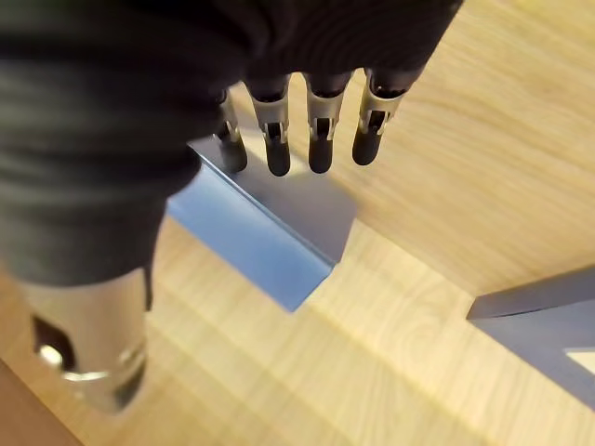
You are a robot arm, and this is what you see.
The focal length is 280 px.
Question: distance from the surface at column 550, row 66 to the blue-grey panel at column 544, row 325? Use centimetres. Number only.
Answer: 23

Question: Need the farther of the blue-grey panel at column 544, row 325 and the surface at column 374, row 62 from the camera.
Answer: blue-grey panel at column 544, row 325

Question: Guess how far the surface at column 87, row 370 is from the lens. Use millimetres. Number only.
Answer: 45

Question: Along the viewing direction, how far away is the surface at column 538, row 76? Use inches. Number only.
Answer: 6

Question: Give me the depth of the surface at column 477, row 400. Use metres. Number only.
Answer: 0.36

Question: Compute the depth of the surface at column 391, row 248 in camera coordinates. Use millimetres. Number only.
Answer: 384

